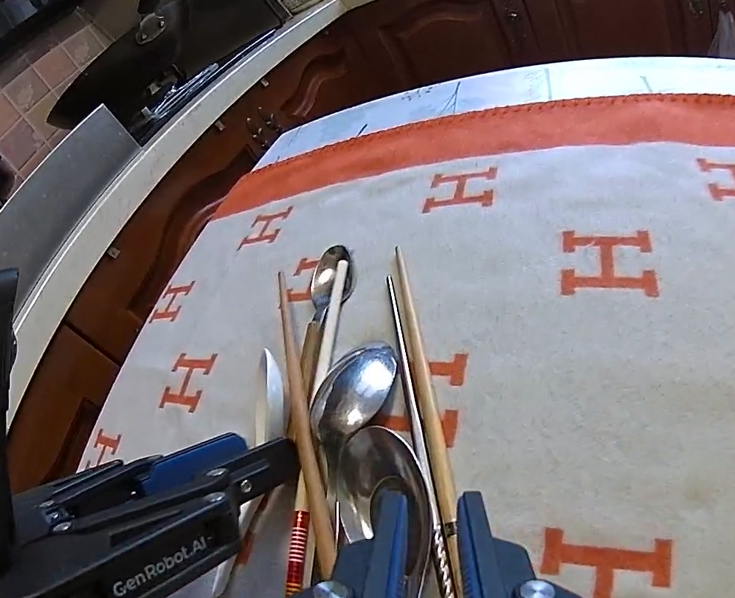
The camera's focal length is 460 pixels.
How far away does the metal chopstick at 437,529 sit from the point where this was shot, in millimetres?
144

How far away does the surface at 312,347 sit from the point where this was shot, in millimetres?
235

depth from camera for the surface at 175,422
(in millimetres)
267

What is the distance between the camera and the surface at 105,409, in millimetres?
335

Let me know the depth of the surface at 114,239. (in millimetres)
436

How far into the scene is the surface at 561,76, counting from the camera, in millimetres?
347

